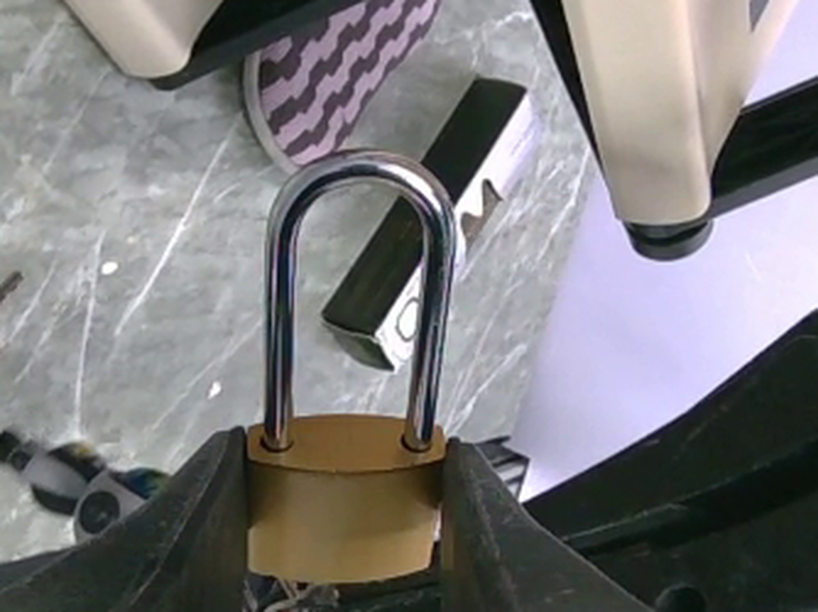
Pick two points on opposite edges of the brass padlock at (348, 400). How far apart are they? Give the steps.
Actual size: about 6.5 cm
Endpoints: (338, 580), (363, 153)
Size in the image = sqrt((363 - 338)^2 + (580 - 153)^2) = 428 px
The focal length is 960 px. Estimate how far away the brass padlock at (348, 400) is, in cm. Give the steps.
Distance from the camera = focal length * actual size / size in the image = 960 * 6.5 / 428 = 14.6 cm
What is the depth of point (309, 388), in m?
0.56
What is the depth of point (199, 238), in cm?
44.3
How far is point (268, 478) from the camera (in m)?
0.15
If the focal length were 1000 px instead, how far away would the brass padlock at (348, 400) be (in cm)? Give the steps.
Distance from the camera = focal length * actual size / size in the image = 1000 * 6.5 / 428 = 15.2 cm
